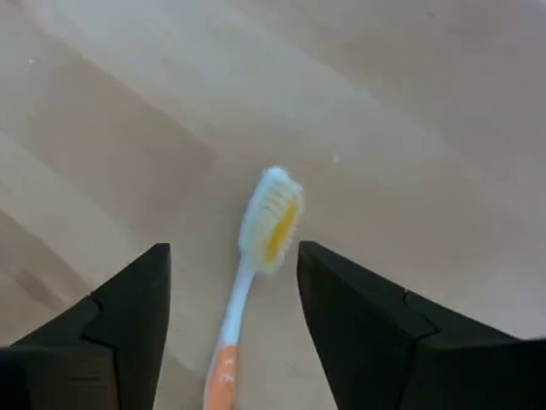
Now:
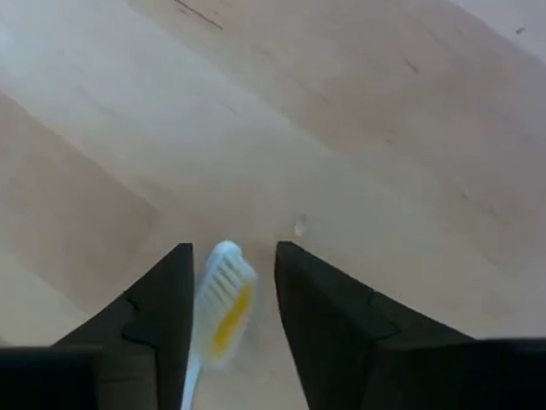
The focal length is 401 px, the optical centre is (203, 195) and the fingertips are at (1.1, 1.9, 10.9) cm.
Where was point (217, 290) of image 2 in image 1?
[269, 205]
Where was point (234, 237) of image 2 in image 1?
[282, 165]
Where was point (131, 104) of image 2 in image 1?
[196, 63]
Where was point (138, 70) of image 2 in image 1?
[202, 34]
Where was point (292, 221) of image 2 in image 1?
[330, 150]
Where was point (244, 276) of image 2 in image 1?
[292, 191]
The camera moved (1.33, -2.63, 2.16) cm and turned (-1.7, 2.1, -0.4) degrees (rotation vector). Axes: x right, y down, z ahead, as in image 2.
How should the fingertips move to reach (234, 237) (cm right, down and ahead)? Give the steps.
In image 1: (282, 165)
Lens distortion: small
Corrected for the turn = (282, 165) rotated by (1.7, -2.1, 0.4) degrees = (267, 154)
Disparity in y = 154 - 237 = -83 px
Pixels from centre = 154 - 195 = -41 px
Depth = (focal length · move down - pixels from centre · move ahead) / disparity = (401 · (-2.63) - (-41) · 2.16) / (-83) = (-1054.63 - (-88.56)) / (-83) = -966.07 / (-83) = 11.6 cm
Right of the camera = (x - centre x) · depth / focal length = (234 - 203) · 11.6 / 401 = 0.9 cm
Down from the camera = (y - centre y) · depth / focal length = (237 - 195) · 11.6 / 401 = 1.2 cm
Offset = (right, down, depth) - fingertips = (0.9, 1.2, 11.6) - (1.1, 1.9, 10.9) = (-0.2, -0.7, 0.7) cm
Between the fingers? maybe
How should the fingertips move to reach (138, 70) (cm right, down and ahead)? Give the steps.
In image 1: (202, 34)
Lens distortion: small
Corrected for the turn = (202, 34) rotated by (1.7, -2.1, 0.4) degrees = (188, 20)
Disparity in x = 188 - 138 = 50 px
Pixels from centre = 188 - 203 = -15 px
Depth = (focal length · move right - pixels from centre · move ahead) / disparity = (401 · 1.33 - (-15) · 2.16) / 50 = (533.33 - (-32.4)) / 50 = 565.73 / 50 = 11.3 cm
Right of the camera = (x - centre x) · depth / focal length = (138 - 203) · 11.3 / 401 = -1.8 cm
Down from the camera = (y - centre y) · depth / focal length = (70 - 195) · 11.3 / 401 = -3.5 cm
Offset = (right, down, depth) - fingertips = (-1.8, -3.5, 11.3) - (1.1, 1.9, 10.9) = (-2.9, -5.4, 0.4) cm
Between the fingers? no
